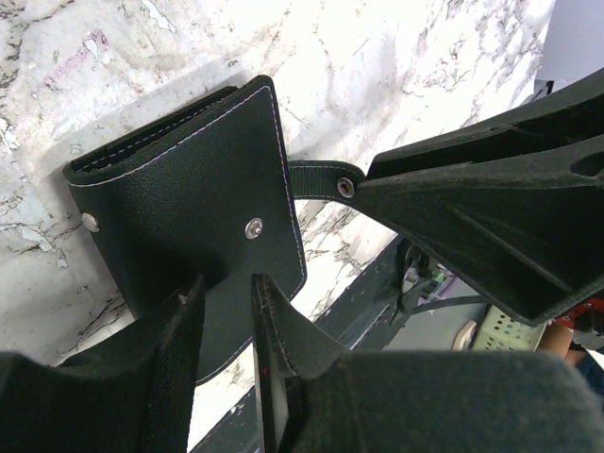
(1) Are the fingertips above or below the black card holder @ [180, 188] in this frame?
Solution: The fingertips appear below the black card holder @ [180, 188] in the frame.
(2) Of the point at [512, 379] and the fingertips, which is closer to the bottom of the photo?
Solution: The point at [512, 379] is nearer the bottom of the photo than the fingertips.
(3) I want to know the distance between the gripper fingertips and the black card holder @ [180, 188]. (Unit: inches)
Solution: That's about 1.6 in.
